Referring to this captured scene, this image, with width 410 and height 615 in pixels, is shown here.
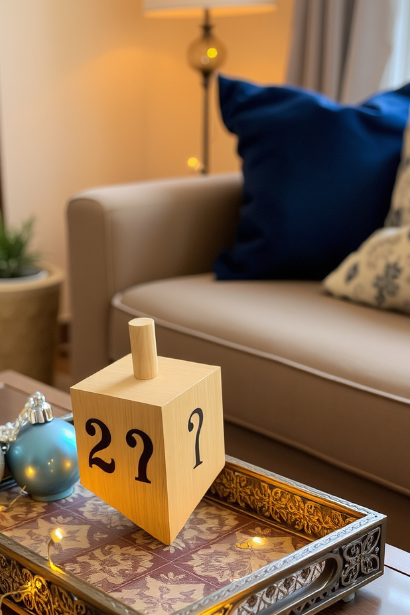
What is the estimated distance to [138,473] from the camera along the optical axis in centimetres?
84

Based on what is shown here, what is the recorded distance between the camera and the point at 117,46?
3195mm

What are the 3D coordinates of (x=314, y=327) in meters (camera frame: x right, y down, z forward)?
(0.20, 0.04, 1.56)

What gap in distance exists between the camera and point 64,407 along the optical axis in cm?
125

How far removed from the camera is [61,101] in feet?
9.97

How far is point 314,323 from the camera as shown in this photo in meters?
1.58

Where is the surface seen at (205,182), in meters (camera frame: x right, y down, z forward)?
(0.00, -0.30, 2.09)

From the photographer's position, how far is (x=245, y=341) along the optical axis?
1556 mm

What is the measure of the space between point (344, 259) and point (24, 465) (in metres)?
1.11

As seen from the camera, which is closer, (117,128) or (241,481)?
(241,481)

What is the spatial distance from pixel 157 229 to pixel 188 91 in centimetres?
144

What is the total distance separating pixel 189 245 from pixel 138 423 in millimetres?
1255

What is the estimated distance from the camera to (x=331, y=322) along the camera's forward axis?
62.5 inches

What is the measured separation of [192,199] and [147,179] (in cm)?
145

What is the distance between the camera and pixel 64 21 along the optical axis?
299 cm

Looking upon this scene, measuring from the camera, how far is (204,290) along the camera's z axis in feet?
5.98

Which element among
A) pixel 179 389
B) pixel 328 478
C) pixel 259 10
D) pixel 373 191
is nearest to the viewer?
pixel 179 389

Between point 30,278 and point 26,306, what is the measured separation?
0.09m

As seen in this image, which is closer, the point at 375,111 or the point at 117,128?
the point at 375,111

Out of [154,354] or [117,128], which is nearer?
[154,354]

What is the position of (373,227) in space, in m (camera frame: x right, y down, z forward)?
(0.36, -0.17, 1.85)

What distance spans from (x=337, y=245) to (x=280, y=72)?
4.44 ft

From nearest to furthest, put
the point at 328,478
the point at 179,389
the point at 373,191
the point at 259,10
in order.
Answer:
the point at 179,389 → the point at 328,478 → the point at 373,191 → the point at 259,10
